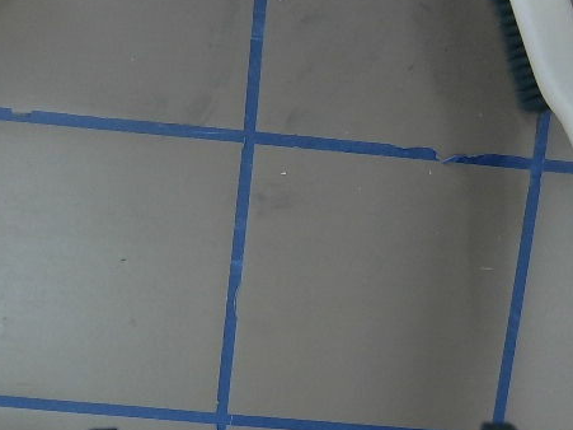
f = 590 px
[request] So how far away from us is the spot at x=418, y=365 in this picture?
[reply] approx. 50.4 cm
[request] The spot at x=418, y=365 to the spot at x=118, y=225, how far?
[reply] approx. 27.8 cm
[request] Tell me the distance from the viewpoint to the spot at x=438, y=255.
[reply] approx. 49.6 cm
